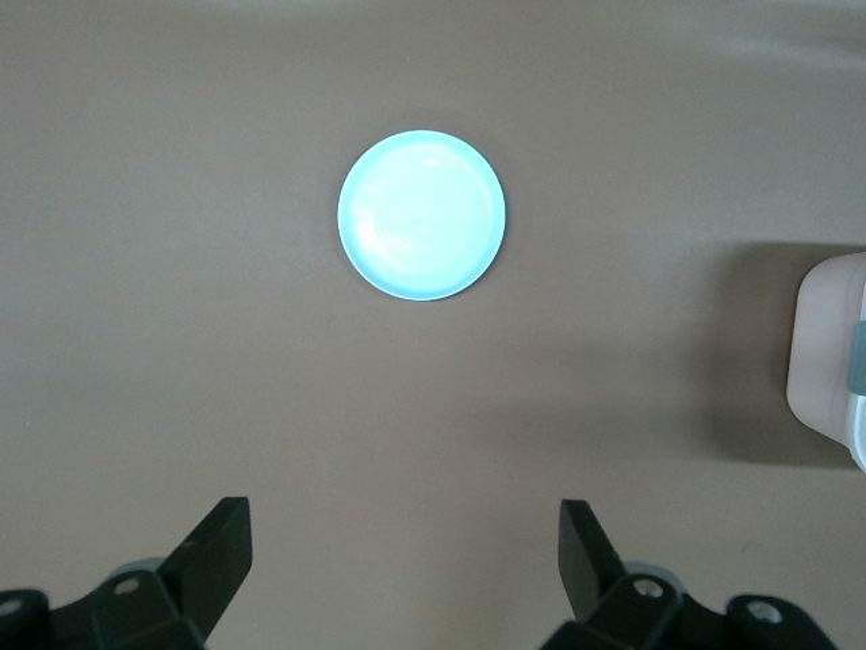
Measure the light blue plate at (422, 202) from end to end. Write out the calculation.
Actual span ≈ 18.5 cm
Opposite edges: (421, 130), (421, 299)
Span in the image = 299 - 130 = 169 px
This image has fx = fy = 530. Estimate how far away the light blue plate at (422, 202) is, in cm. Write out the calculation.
Distance = focal length × actual span / span in the image = 530 × 18.5 / 169 = 58.0 cm
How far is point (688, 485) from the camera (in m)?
0.62
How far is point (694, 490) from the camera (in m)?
0.62
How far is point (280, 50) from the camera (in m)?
0.58
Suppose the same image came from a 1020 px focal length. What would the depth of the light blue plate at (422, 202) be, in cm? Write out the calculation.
Distance = focal length × actual span / span in the image = 1020 × 18.5 / 169 = 111.7 cm
